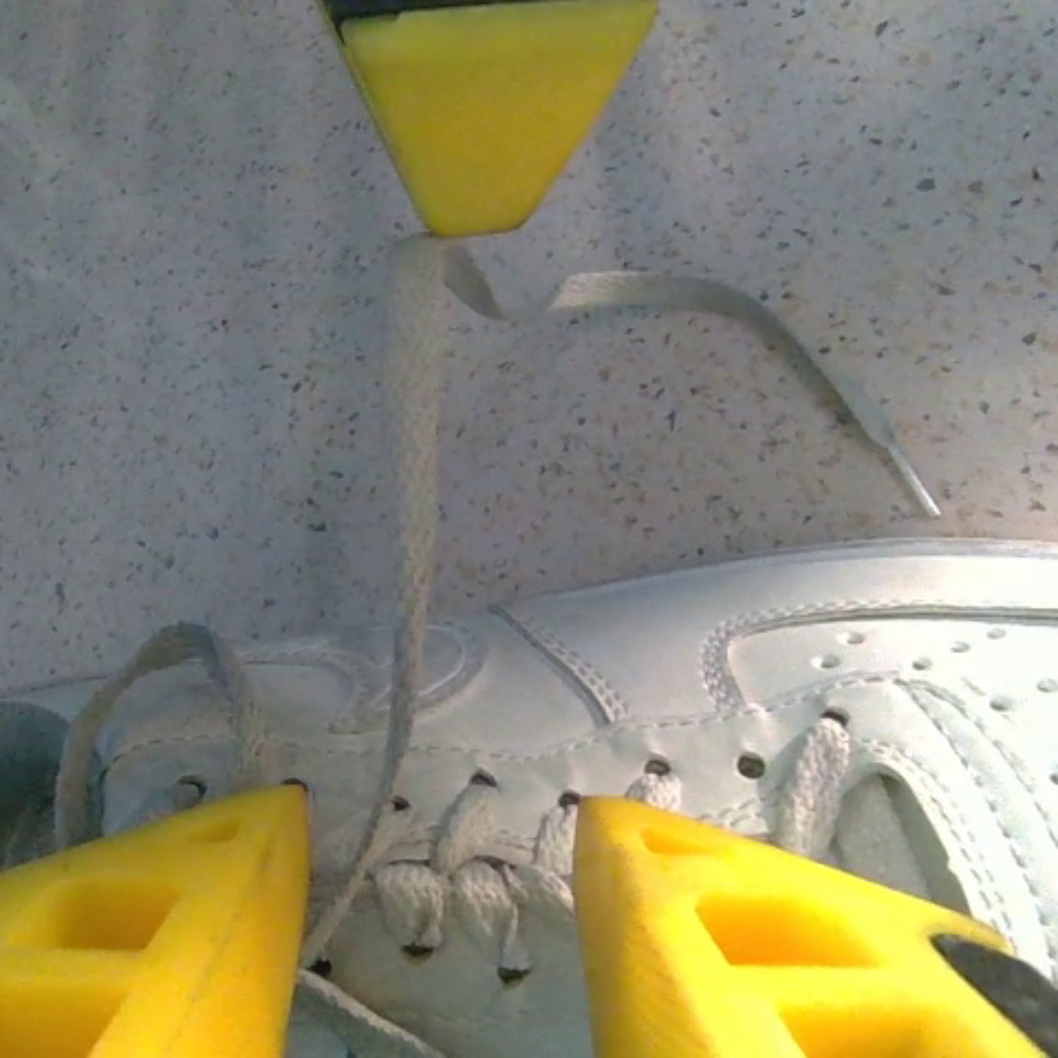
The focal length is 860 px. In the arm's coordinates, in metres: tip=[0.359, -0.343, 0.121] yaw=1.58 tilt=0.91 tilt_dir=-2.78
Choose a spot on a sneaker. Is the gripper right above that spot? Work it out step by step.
Sneaker: pixel (907, 715)
Where the gripper would land: (507, 845)
Offset right in the picture ≈ 0.050 m
Offset up in the picture ≈ 0.017 m
Picture right, in the arm's axes = (cos(yaw), sin(yaw)) = (cos(1.58), sin(1.58)) = (-0.009, 1.000)
Picture up, in the arm's axes = (-sin(yaw), cos(yaw)) = (-1.000, -0.009)
Move = offset right × picture right + offset up × picture up = 0.050 × (-0.009, 1.000) + 0.017 × (-1.000, -0.009) = (-0.017, 0.050) m
Goal = tip + move = (0.359, -0.343) + (-0.017, 0.050) = (0.342, -0.293) m
Distance to move = √((-0.017)² + 0.050²) = 0.053 m
Lined up (within 0.02 m)? 0.053 ≥ 0.02, so no
